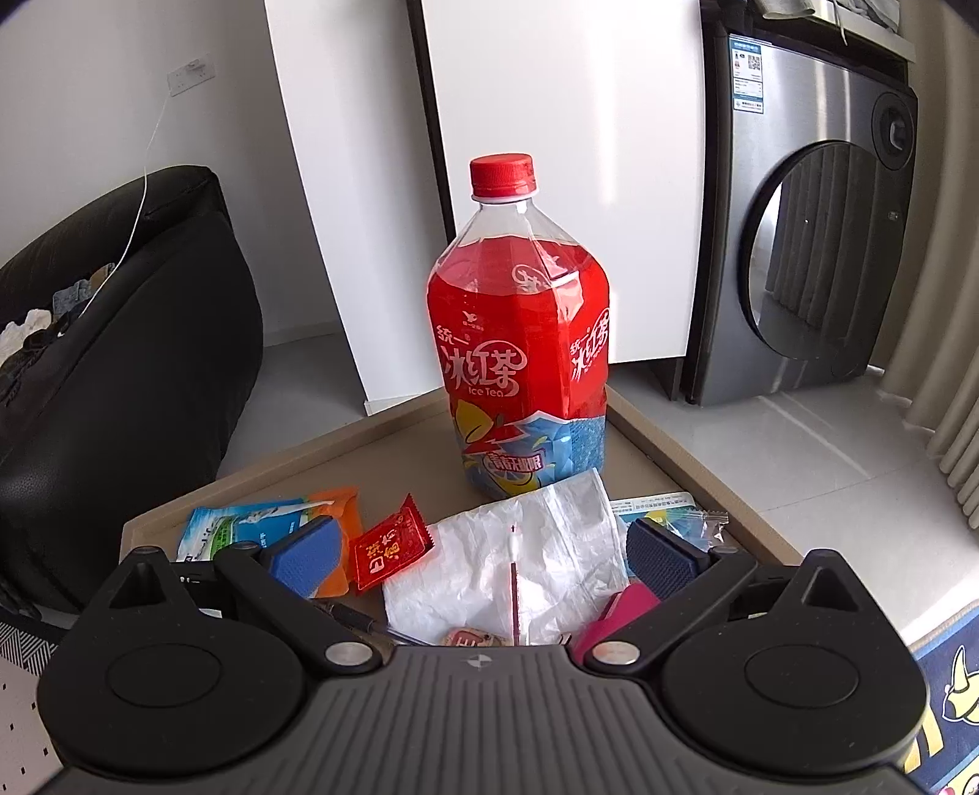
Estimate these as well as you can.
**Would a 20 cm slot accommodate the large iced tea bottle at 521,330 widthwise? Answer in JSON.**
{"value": true}

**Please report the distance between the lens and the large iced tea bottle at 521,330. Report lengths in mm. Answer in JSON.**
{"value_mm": 200}

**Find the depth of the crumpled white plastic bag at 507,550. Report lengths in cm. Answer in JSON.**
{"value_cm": 24.5}

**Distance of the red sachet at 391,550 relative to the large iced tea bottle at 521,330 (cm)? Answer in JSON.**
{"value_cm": 15.3}

